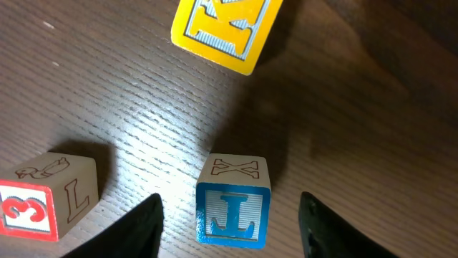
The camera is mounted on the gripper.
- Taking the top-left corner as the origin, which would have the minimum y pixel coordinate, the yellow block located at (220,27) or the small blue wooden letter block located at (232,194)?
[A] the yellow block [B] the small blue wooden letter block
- [A]
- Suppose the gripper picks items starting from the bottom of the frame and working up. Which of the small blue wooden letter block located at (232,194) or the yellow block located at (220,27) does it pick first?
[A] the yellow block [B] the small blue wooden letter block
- [B]
